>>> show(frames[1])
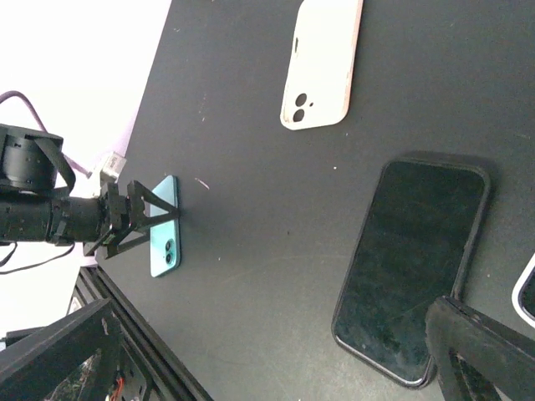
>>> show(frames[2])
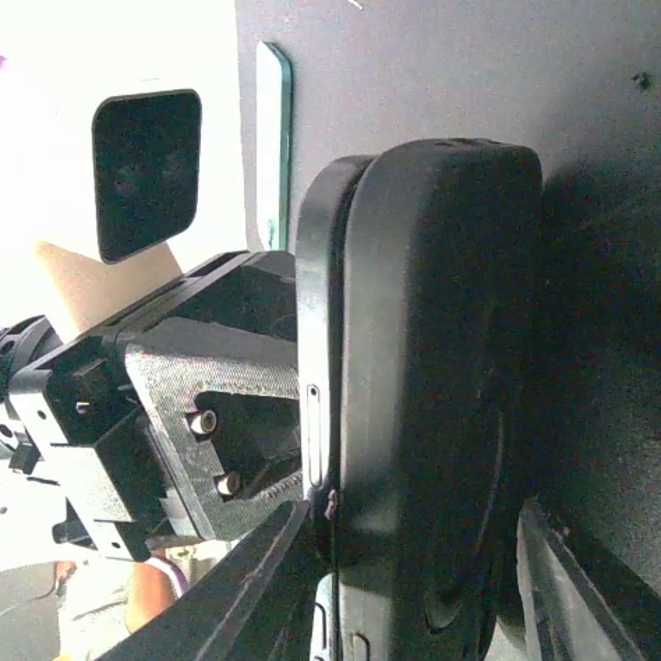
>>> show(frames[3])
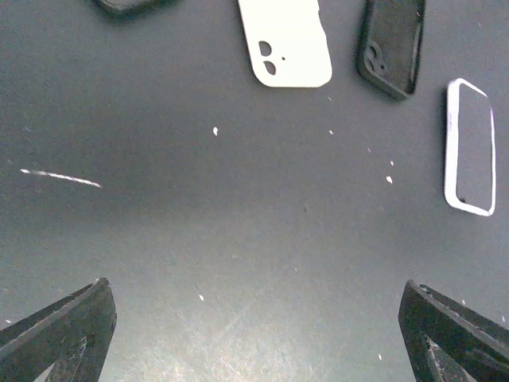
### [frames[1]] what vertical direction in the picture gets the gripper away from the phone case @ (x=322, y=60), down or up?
down

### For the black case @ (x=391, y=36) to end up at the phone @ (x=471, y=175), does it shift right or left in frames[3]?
right

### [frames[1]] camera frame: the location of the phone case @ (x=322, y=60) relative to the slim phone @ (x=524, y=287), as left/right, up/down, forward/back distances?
8.5cm left, 19.0cm up, 15.1cm forward

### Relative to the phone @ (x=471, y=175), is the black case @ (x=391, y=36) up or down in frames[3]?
up

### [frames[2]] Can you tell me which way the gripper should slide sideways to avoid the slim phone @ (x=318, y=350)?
right

